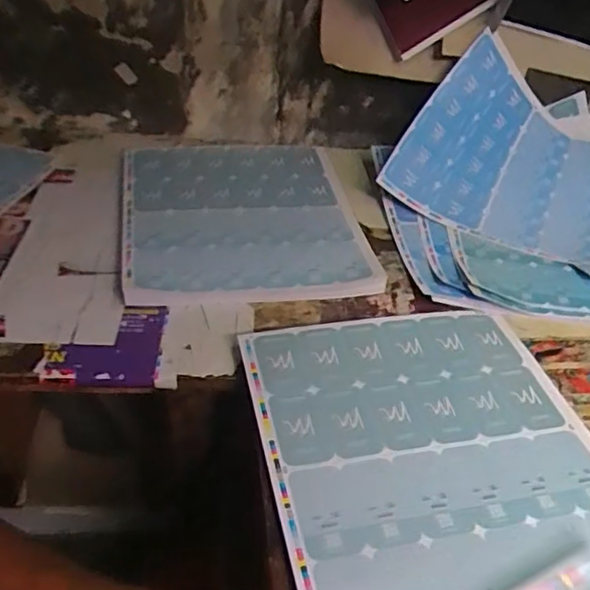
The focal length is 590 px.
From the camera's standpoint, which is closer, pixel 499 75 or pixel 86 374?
pixel 86 374

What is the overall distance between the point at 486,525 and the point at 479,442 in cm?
10.1

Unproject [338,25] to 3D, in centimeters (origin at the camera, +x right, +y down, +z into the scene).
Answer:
(7.4, -45.5, 100.3)

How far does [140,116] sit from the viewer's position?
1212mm

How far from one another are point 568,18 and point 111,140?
88.3cm

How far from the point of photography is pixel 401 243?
0.984 meters

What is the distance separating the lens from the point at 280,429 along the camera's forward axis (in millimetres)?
636

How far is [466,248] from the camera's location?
0.963 m

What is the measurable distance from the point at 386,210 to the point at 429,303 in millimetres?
242

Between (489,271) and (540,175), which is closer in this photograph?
(489,271)

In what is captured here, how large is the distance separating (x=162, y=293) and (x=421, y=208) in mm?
475

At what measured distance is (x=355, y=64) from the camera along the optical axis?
1.089 meters

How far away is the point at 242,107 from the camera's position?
3.958 feet

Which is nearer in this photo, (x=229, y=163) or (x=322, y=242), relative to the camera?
(x=322, y=242)

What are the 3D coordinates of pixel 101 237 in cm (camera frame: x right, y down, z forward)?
(-30.5, -9.1, 93.5)

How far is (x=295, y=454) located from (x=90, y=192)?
65.8 cm

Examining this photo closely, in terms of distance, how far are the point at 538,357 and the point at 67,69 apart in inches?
38.89

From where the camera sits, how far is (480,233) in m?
1.003

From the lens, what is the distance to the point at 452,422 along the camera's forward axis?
65.9 centimetres

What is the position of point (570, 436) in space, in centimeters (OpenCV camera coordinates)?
(30.4, 15.6, 65.6)

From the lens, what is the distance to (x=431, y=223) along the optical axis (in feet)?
3.312

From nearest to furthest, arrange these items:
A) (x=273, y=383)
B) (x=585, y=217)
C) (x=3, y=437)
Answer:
(x=273, y=383) → (x=585, y=217) → (x=3, y=437)

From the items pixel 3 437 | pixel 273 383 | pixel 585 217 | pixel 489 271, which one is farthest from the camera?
pixel 3 437
